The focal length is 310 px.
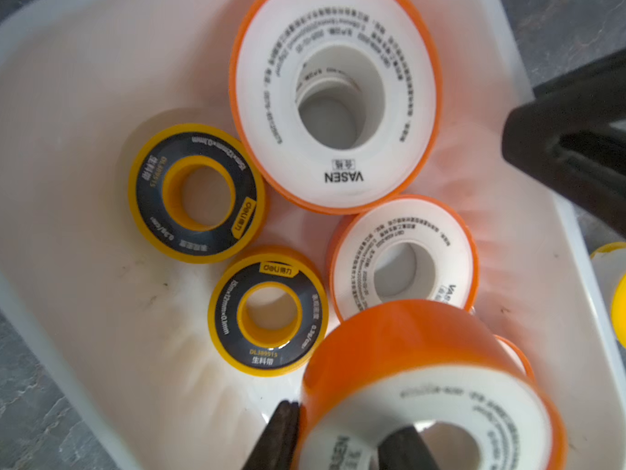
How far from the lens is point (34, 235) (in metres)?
0.101

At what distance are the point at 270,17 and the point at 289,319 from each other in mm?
113

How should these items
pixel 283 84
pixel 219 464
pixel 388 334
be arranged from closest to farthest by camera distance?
1. pixel 388 334
2. pixel 283 84
3. pixel 219 464

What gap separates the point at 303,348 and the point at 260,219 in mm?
60

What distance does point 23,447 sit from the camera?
16.0 centimetres

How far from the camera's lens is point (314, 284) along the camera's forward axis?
13.8 centimetres

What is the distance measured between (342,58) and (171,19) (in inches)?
2.05

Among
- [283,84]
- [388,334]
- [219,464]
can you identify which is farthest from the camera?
[219,464]

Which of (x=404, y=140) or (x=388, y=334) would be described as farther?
(x=404, y=140)

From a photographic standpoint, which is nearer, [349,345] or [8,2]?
[349,345]

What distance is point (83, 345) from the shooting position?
10.3 cm

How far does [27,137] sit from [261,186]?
7.0 centimetres

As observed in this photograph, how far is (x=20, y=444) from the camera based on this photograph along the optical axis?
0.523 ft

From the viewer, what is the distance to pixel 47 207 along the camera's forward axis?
105 millimetres

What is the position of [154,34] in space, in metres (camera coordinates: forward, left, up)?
(0.096, 0.046, 0.055)

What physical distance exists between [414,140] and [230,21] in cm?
7.1

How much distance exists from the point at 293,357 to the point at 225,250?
5.5 cm

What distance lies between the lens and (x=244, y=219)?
0.432 ft

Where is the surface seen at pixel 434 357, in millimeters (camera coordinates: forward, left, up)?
(69, -28, -27)

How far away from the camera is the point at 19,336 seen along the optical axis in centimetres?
15.4

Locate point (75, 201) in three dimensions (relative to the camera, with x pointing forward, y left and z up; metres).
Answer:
(0.114, 0.082, 0.011)

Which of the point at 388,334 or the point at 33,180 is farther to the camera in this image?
the point at 33,180

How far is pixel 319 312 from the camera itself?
14.1 cm
